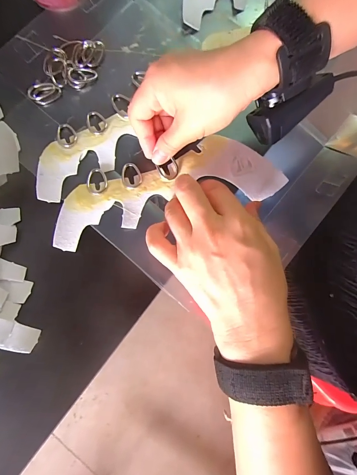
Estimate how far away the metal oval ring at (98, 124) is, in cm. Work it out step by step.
Endpoints: (95, 111), (95, 135)
Actual span ≈ 2.4 cm
Span in the image = 135 − 111 = 24 px
Focal length ≈ 270 px
Depth = focal length × actual span ÷ span in the image = 270 × 2.4 ÷ 24 = 27.0 cm
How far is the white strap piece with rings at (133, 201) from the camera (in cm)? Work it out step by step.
Endpoints: (53, 240), (286, 177)
Actual span ≈ 22.9 cm
Span in the image = √((286 − 53)² + (240 − 177)²) = 241 px
Depth = focal length × actual span ÷ span in the image = 270 × 22.9 ÷ 241 = 25.7 cm
